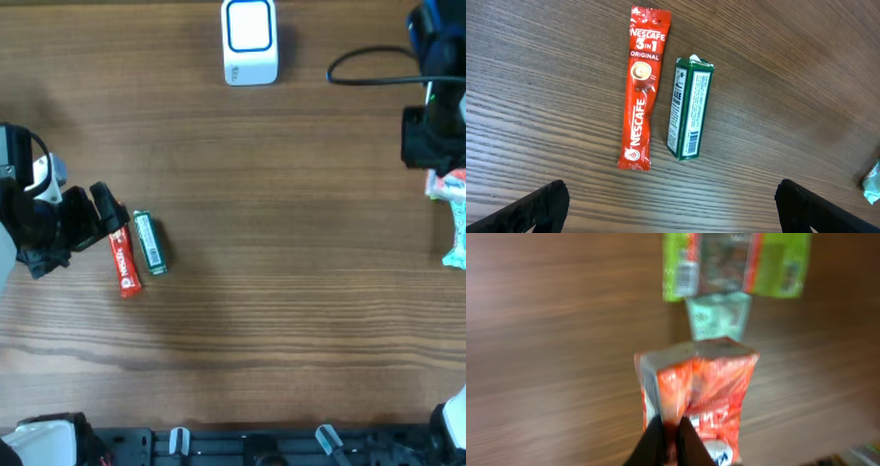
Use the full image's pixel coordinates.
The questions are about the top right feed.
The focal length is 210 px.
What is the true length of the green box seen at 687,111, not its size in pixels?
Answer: 4.0 inches
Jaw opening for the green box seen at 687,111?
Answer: 1.4 inches
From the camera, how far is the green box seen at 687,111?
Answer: 7.6 inches
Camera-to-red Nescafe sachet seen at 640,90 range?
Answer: 7.7 inches
